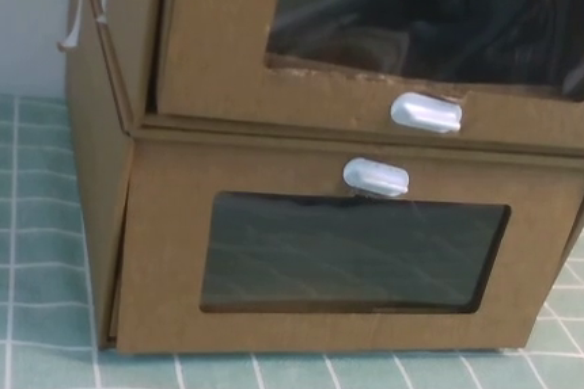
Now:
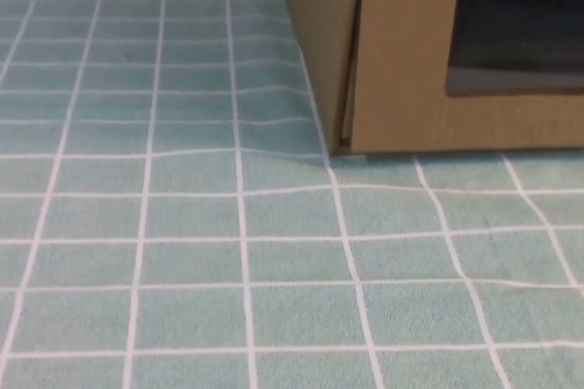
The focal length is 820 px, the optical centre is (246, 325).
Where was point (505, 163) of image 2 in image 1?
[254, 363]
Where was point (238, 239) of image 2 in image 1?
out of view
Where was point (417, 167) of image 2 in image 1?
[177, 365]
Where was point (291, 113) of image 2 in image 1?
[66, 296]
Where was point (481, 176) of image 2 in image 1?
[231, 378]
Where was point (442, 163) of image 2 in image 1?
[199, 361]
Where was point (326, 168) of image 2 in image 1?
[93, 366]
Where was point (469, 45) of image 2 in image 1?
[221, 273]
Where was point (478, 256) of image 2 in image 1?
out of view
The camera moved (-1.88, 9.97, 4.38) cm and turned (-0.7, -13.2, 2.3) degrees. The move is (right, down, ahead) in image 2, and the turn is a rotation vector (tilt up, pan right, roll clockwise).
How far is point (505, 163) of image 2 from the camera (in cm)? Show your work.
Same point in image 1: (254, 363)
Lens distortion: small
With the camera's turn undone = (254, 363) rotated by (0.7, 13.2, -2.3) degrees = (448, 350)
Disparity in y = 350 − 163 = 187 px
Pixels from centre = 350 − 325 = 25 px
Depth = (focal length × move down − pixels from centre × move ahead) ÷ disparity = (820 × 9.97 − 25 × 4.38) ÷ 187 = (8175.4 − 109.5) ÷ 187 = 8065.9 ÷ 187 = 43.1 cm
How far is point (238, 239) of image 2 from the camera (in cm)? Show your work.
Same point in image 1: out of view, so can't triangulate
Depth by eye ≈ 37.8 cm
